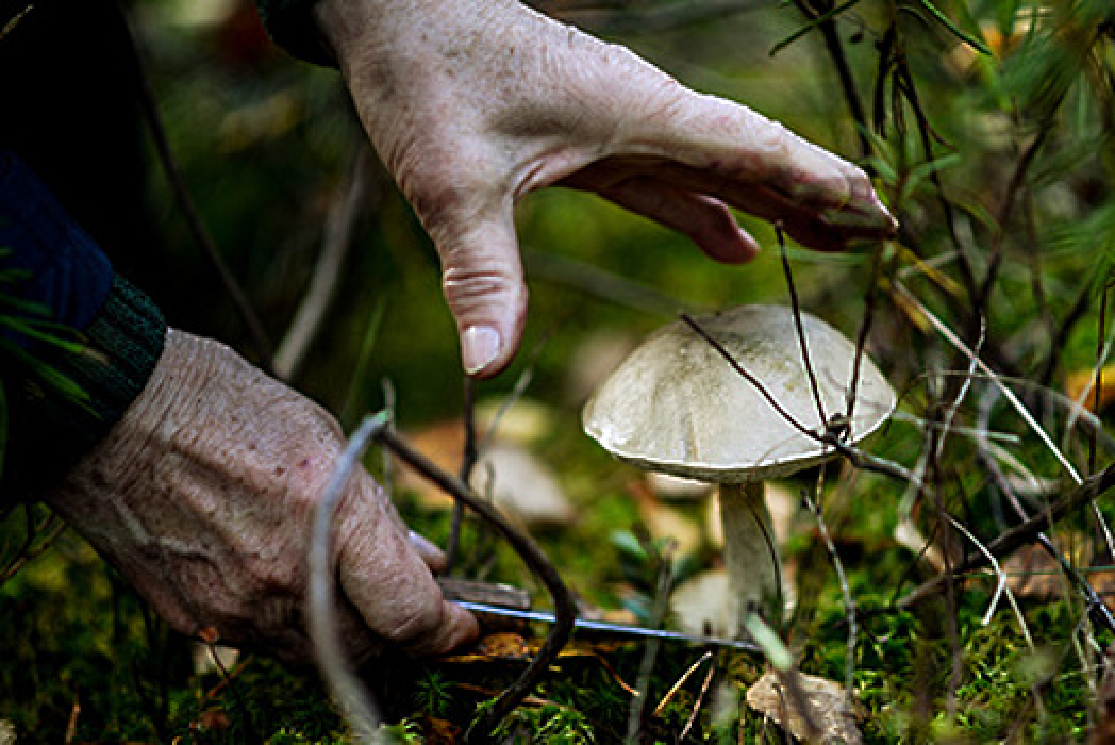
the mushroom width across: 4 inches
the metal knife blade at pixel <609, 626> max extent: 4 inches
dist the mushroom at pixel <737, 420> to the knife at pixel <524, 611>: 4 inches
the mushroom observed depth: 15 inches
